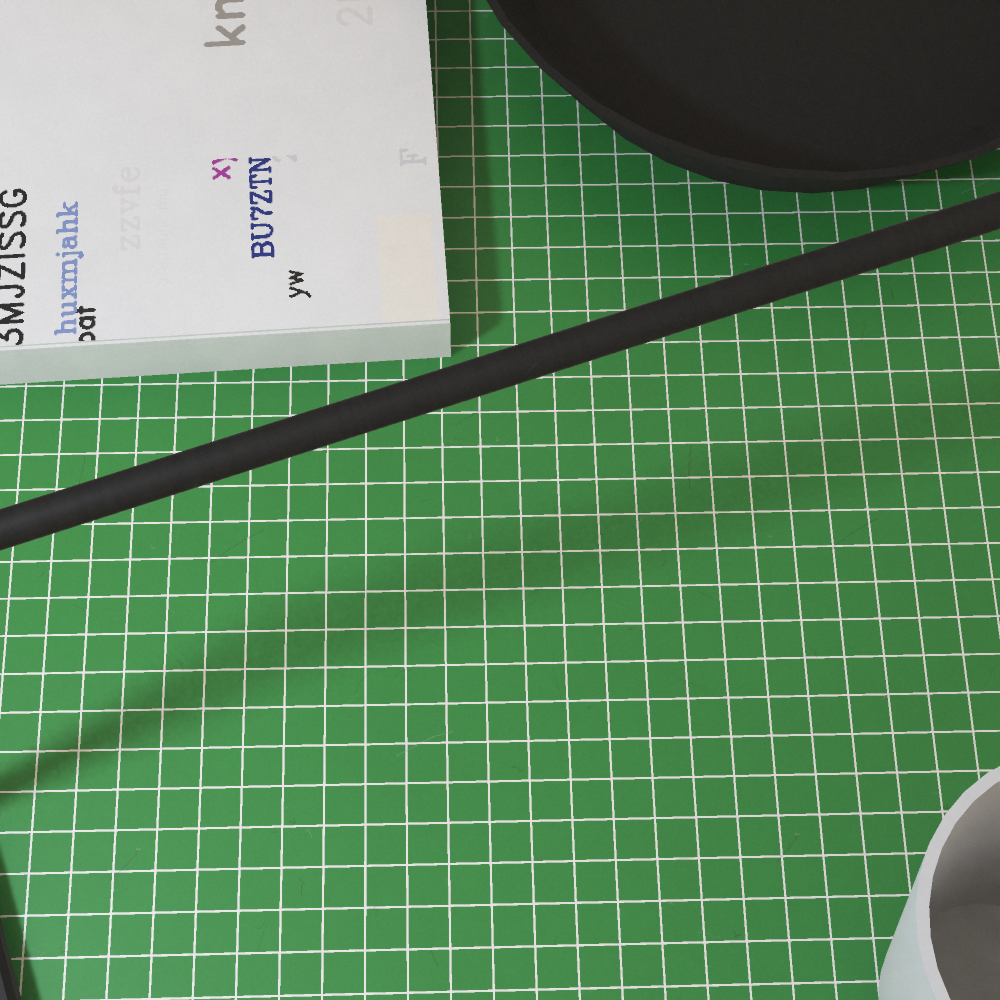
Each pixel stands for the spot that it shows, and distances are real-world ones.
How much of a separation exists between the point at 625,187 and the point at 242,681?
0.209 m

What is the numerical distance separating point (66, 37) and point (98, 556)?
17.7 cm

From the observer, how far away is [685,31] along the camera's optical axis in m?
0.658

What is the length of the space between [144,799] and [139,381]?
136mm

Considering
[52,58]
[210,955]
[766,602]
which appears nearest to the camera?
[210,955]

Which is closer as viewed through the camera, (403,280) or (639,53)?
(403,280)

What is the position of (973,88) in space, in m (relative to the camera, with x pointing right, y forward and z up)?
(0.161, 0.650, 0.140)

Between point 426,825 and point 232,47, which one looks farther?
point 232,47

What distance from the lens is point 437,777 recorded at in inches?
21.91

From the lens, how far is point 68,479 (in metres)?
0.592

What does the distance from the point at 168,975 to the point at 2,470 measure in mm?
166

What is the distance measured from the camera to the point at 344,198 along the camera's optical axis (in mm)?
607

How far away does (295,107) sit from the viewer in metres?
0.620

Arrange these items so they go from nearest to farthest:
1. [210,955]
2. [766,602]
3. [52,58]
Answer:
[210,955] → [766,602] → [52,58]

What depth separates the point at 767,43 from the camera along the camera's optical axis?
656mm

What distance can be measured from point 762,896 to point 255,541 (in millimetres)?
185

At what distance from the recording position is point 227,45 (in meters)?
0.630

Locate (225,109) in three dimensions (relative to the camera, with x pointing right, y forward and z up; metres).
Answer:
(-0.089, 0.620, 0.127)

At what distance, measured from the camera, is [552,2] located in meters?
0.662

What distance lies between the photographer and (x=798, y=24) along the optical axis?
2.165 ft

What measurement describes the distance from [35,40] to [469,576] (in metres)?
0.231

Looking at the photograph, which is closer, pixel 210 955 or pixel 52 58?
pixel 210 955

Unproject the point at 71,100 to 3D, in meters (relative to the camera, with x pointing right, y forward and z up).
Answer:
(-0.139, 0.620, 0.130)
